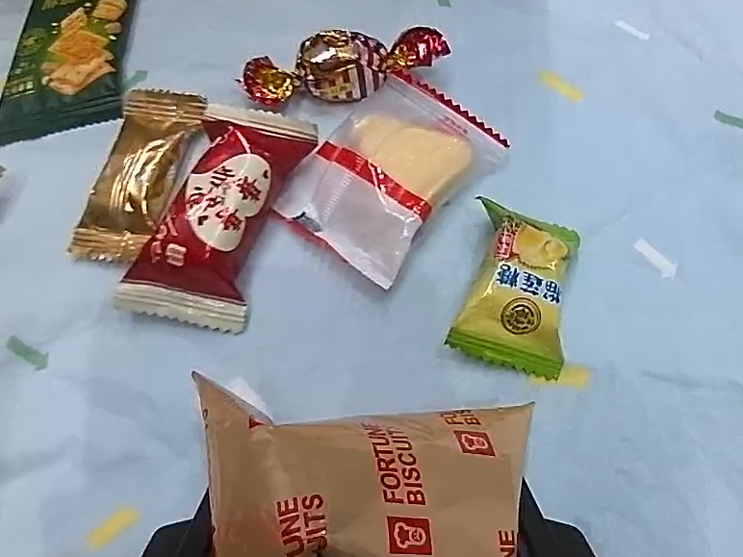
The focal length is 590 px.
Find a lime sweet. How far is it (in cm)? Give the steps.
Pixel: (513, 287)
Edge pixels: (501, 367), (538, 220)
Span in the image = sqrt((538 - 501)^2 + (367 - 220)^2) = 152 px
Real span: about 3.8 cm
Distance = focal length * real span / span in the image = 590 * 3.8 / 152 = 14.8 cm
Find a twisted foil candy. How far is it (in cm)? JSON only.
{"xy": [345, 65], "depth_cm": 16.3}
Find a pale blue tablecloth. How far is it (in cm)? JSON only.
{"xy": [696, 267], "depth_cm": 15.4}
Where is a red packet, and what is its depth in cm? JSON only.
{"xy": [215, 219], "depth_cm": 14.2}
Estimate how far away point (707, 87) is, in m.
0.177
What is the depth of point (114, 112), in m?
0.176
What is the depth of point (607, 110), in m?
0.173
